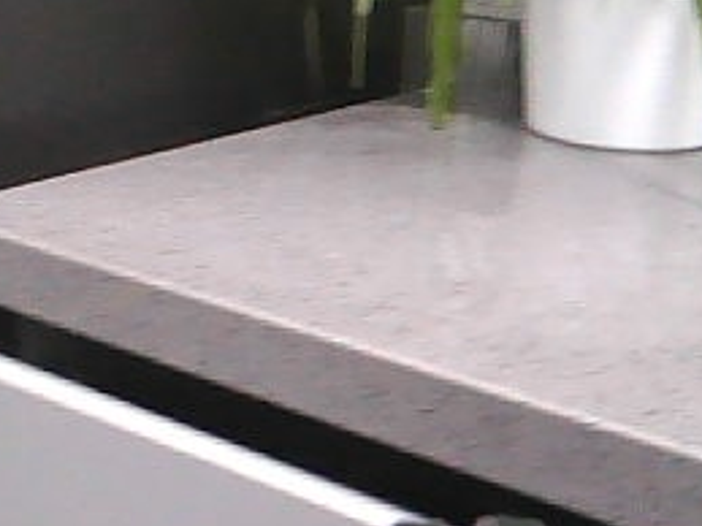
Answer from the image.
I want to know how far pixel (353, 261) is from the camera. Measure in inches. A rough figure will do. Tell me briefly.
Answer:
Pixel (353, 261) is at a depth of 26 inches.
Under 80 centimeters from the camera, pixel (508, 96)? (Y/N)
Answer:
N
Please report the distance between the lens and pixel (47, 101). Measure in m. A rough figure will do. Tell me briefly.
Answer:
The range from the camera to pixel (47, 101) is 0.85 meters.
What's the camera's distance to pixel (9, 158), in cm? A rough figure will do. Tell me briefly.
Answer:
The z-distance from the camera to pixel (9, 158) is 84 centimeters.
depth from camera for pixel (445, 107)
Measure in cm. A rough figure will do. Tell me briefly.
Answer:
The range from the camera to pixel (445, 107) is 90 centimeters.
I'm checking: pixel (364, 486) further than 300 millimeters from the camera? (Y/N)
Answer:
Y
